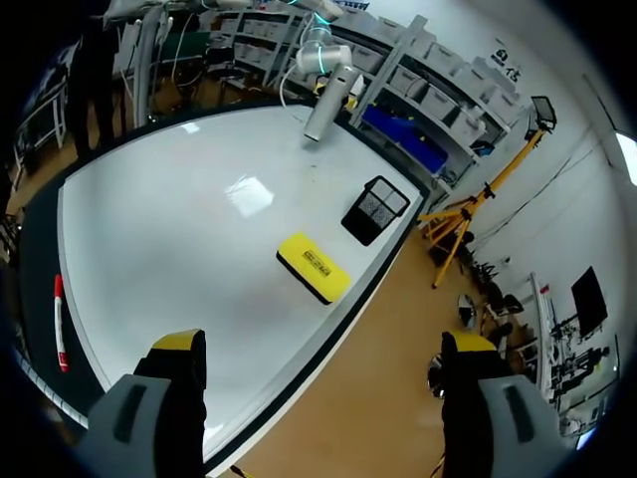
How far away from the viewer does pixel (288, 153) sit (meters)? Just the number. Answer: 0.466
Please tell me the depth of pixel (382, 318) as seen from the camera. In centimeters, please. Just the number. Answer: 126.4
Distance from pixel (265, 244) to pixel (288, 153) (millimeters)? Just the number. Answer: 267
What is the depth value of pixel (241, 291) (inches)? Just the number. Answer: 10.0
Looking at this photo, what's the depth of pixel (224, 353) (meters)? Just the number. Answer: 0.203
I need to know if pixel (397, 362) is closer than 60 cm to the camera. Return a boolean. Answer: False
